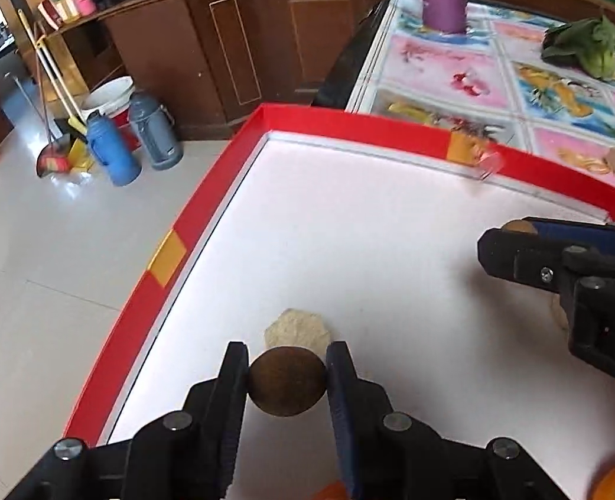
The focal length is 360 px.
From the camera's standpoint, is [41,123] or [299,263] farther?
[41,123]

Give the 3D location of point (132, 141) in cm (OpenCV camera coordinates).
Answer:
(-79.0, -50.2, 146.5)

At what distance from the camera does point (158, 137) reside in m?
1.372

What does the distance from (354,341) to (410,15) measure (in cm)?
47.7

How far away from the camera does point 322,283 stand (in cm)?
17.6

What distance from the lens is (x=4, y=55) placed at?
253.2 centimetres

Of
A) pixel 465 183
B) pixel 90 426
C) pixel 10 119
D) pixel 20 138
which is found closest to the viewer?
pixel 90 426

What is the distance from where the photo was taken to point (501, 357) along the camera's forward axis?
0.480 ft

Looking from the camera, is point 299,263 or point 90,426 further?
point 299,263

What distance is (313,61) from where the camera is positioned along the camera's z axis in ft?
4.263

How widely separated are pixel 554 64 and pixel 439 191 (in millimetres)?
333

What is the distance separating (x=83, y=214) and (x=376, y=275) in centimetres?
162.8

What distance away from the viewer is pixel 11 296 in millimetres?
1188

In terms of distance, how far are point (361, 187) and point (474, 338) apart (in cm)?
10.9

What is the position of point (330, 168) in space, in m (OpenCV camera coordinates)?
(0.015, -0.051, 0.225)

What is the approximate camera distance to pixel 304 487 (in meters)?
0.121

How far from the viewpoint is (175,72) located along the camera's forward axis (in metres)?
1.291
